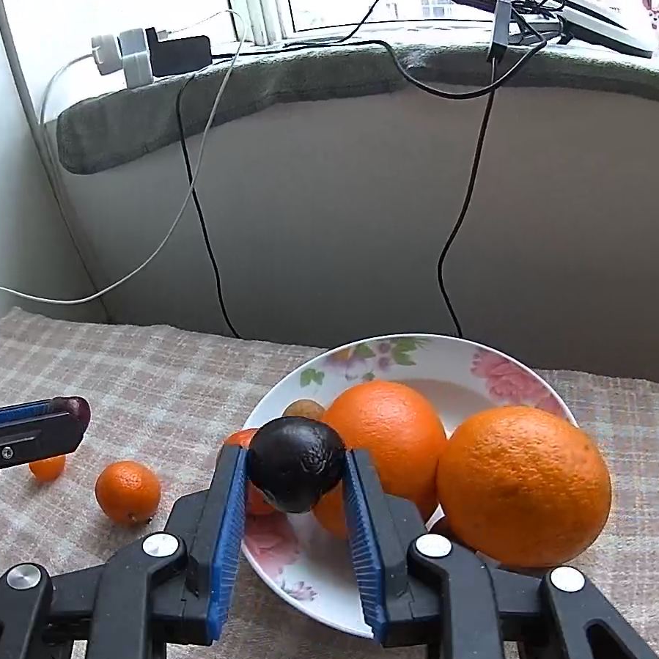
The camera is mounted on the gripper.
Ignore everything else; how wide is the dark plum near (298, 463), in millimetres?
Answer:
25 millimetres.
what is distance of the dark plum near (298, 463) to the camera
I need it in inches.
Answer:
4.5 inches.
